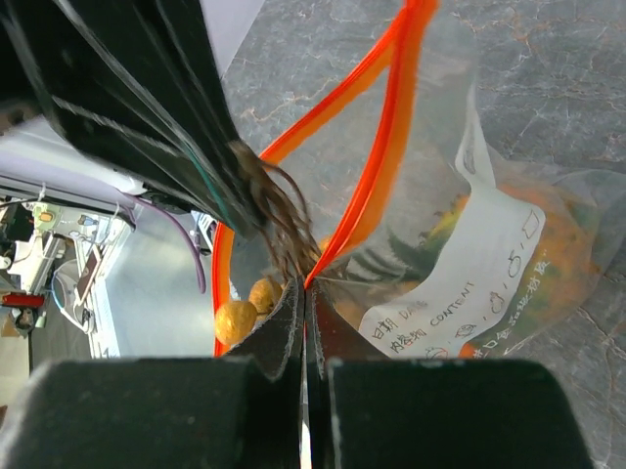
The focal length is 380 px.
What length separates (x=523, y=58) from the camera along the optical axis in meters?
0.340

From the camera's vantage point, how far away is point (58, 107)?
5.08 inches

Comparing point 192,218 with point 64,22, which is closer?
point 64,22

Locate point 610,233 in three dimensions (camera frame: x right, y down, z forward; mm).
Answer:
(216, -2, 273)

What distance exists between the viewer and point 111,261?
0.897 meters

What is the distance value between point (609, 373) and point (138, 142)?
0.319 meters

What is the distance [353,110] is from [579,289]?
31.4cm

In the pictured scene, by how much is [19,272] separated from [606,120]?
1.548 m

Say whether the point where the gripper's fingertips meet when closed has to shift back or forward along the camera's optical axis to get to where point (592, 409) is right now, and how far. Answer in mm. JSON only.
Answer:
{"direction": "forward", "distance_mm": 110}

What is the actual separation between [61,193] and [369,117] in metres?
0.663

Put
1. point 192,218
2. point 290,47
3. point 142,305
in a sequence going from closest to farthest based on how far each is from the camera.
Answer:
point 290,47 → point 192,218 → point 142,305

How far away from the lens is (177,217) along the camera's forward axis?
2.361 ft

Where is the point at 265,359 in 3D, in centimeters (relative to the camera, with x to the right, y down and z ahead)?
(-0.9, 2.5, 7.7)

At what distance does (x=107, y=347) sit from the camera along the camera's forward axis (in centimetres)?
81.3

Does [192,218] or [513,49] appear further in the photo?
[192,218]

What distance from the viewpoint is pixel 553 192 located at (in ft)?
0.978

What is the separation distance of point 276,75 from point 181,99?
20.63 inches

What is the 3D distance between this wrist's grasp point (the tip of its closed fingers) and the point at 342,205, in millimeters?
308

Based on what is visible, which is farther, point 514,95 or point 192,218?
point 192,218

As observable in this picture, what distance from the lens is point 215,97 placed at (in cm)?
12.4

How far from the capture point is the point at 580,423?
26.2 cm

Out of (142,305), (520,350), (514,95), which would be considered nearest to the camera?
(520,350)

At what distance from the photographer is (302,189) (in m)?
0.502

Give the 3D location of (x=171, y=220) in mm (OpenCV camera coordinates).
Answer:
(-263, -29, 718)

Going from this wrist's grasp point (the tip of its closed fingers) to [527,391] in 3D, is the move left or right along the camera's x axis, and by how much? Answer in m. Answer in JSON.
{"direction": "right", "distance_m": 0.020}

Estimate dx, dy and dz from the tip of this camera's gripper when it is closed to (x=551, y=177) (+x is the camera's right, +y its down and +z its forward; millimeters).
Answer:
(195, -68, 157)

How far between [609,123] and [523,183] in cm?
7.1
